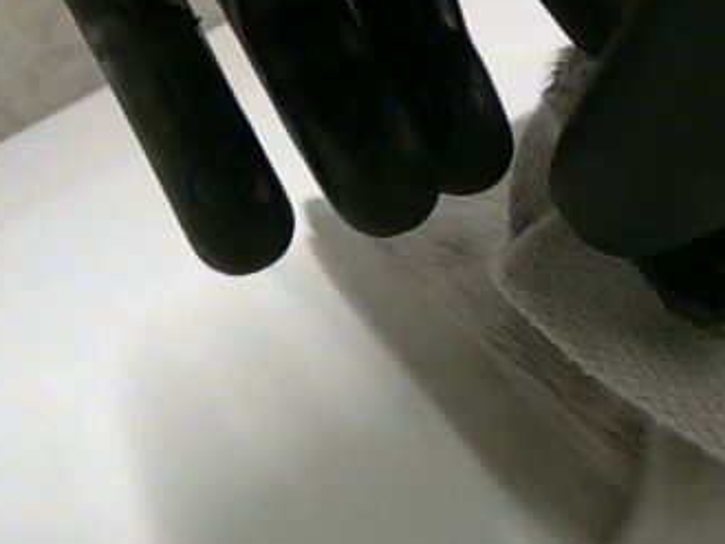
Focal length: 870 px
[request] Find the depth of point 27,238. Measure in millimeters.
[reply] Somewhere near 410 millimeters.
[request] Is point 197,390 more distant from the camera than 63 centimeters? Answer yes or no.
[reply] No
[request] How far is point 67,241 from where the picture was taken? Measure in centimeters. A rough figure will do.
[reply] Estimated at 40 centimeters.
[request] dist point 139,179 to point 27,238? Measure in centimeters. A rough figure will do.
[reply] Best guess: 6 centimeters.
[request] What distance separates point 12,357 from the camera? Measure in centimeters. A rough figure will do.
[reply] It's roughly 34 centimeters from the lens.
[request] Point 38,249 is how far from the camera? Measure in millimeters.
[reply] 400 millimeters, roughly.
